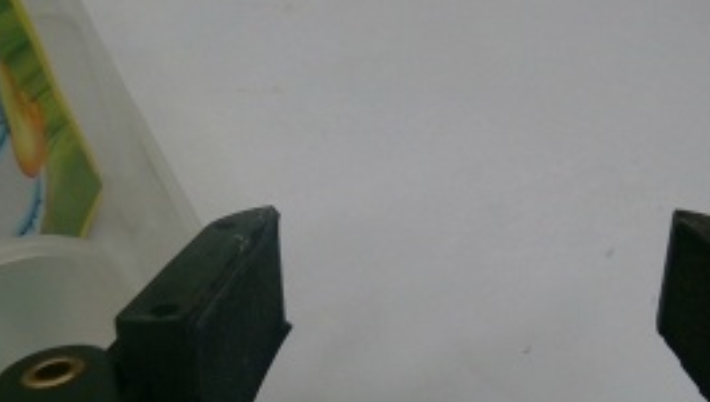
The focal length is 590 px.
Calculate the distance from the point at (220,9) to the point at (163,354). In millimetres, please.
268 mm
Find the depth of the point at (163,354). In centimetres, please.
7.0 cm
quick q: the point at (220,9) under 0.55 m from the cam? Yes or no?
Yes
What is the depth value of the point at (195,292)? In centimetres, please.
7.5 cm
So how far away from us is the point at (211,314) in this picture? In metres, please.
0.073 m
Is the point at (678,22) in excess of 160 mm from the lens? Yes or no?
Yes
